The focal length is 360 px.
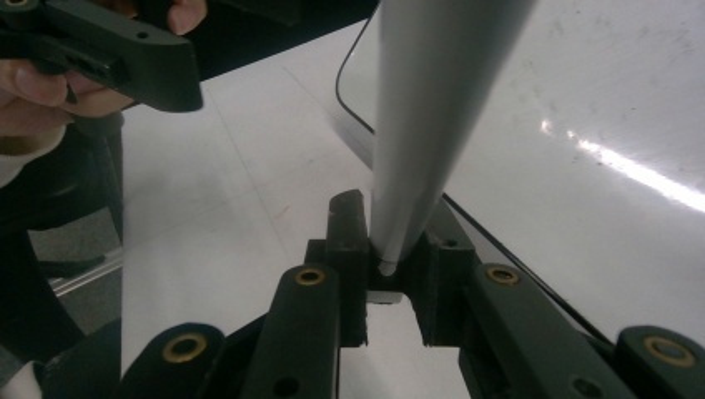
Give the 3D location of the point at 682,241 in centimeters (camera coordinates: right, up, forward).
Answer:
(11.4, -1.4, 12.3)

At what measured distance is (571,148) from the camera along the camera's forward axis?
157mm

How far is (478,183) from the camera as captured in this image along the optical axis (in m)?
0.19

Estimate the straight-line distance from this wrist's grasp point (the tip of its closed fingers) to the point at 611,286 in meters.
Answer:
0.10

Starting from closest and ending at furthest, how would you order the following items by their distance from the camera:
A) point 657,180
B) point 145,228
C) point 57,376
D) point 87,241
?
point 657,180 → point 145,228 → point 57,376 → point 87,241

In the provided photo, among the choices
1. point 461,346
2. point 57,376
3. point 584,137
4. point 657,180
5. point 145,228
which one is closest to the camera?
point 461,346

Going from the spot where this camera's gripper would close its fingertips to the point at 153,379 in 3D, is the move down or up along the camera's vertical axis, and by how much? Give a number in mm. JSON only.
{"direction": "down", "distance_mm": 17}

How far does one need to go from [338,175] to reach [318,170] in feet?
0.06

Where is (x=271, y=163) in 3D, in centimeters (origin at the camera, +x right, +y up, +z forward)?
(-6.7, 3.1, 30.8)

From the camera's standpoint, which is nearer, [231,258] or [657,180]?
[657,180]

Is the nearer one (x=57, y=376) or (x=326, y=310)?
(x=326, y=310)

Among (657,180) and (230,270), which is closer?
(657,180)

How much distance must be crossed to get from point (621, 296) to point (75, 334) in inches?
19.61

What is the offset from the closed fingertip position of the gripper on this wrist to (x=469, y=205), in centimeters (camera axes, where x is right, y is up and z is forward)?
(5.3, 0.6, 7.5)

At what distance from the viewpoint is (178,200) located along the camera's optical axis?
29.6cm

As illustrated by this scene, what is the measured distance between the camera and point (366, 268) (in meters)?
0.08

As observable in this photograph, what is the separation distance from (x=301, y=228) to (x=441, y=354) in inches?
4.76

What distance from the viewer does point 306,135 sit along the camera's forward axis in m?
0.33

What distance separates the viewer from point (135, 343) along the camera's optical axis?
0.686 feet

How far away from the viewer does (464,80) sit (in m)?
0.04

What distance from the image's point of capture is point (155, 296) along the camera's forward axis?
0.23 metres

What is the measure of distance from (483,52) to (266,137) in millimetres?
322

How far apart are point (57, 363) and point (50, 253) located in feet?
4.42

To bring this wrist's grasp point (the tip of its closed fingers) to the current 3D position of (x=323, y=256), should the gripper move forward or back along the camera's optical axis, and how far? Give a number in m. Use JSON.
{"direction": "back", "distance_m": 0.028}

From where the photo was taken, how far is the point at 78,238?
137.2cm

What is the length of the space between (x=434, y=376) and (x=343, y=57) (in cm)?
37.4

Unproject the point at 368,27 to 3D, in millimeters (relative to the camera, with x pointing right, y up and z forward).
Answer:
(14, 141, 293)
